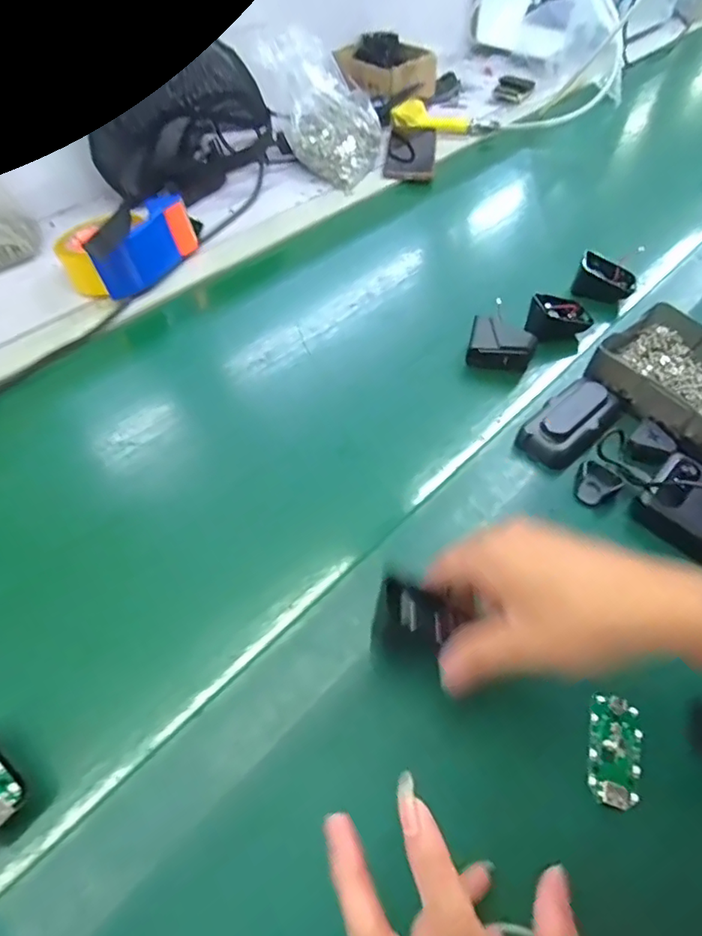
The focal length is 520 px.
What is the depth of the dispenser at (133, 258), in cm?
62.1
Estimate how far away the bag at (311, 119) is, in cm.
77.6
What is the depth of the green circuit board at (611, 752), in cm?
33.1
